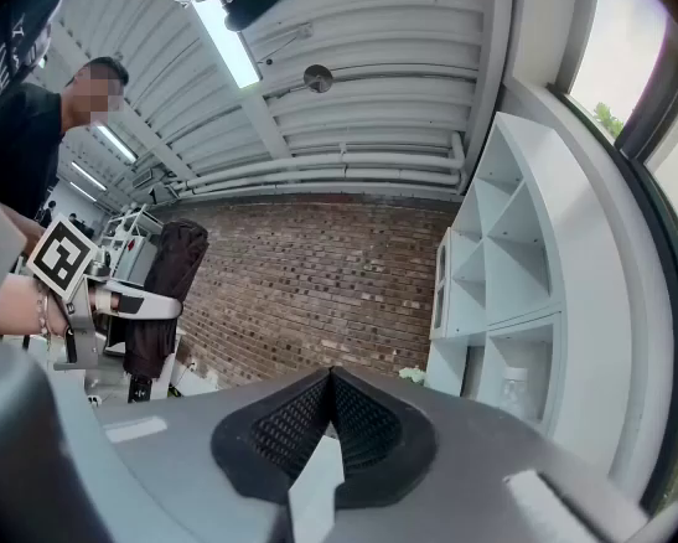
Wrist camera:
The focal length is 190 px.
The estimated depth of pixel (439,177) from the camera is 135 cm.
Relative to the camera, pixel (377,195) sits at a depth of 175 cm.
The range from the camera to pixel (279,241) is 176 cm.
Ranking pixel (182,207) and pixel (192,273) by depth, the farther comes out as pixel (182,207).
As far as I can tell, pixel (304,389) is 8 cm from the camera.
